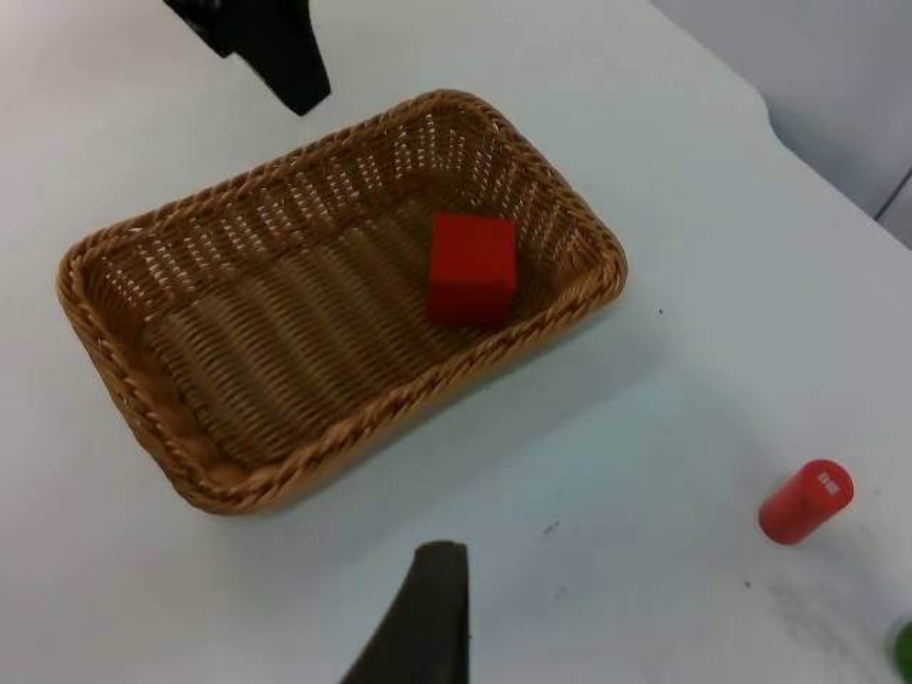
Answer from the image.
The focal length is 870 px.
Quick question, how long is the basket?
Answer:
About 29.5 centimetres.
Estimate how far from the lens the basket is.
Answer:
About 54.7 centimetres.
